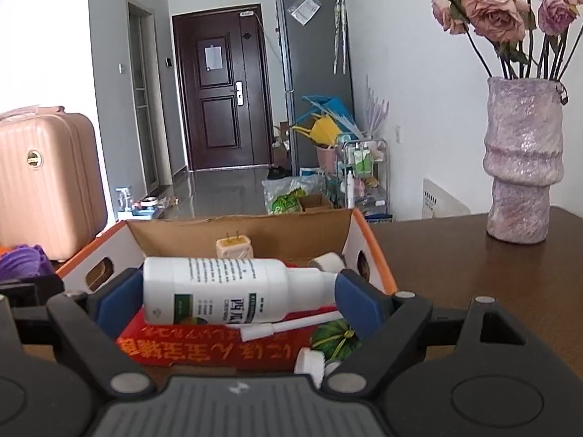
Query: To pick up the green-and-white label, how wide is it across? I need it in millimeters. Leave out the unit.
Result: 31
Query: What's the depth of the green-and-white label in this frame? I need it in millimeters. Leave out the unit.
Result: 133
